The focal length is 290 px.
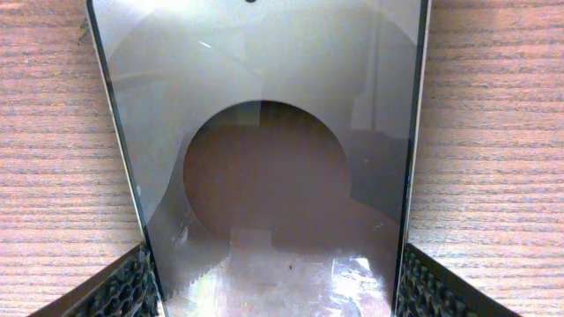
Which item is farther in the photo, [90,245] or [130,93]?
[90,245]

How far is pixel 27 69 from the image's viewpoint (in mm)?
77

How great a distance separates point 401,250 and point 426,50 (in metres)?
0.06

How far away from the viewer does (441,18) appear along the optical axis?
2.83 inches

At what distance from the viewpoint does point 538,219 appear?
3.58 inches

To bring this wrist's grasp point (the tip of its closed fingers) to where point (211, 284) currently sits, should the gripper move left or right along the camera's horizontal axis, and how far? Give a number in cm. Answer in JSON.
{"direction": "left", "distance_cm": 2.2}

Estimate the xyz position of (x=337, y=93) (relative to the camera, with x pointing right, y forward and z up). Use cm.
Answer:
(1.4, 7.3, 1.7)

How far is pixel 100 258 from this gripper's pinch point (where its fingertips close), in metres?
0.06

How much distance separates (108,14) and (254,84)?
0.04 meters

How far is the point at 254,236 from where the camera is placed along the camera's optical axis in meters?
0.09

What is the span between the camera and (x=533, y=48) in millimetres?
74

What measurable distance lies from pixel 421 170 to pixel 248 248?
5.7 centimetres

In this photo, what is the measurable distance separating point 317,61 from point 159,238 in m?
0.07

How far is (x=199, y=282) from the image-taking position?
9.0 cm

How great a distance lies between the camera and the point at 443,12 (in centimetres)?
7.2

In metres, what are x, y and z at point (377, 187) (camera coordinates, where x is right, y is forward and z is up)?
(0.026, 0.081, -0.008)

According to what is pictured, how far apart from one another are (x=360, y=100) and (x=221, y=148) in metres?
0.04

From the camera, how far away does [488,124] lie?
81 mm

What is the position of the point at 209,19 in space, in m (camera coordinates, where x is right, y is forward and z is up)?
(-0.018, 0.068, 0.033)

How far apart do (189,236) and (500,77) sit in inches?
3.87

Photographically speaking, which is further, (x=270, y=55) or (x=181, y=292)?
(x=181, y=292)

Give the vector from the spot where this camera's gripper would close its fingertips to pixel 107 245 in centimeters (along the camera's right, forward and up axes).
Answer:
(-5.9, 0.1, 0.4)

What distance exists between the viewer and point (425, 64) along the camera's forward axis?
0.248ft

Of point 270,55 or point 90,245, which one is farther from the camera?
point 90,245
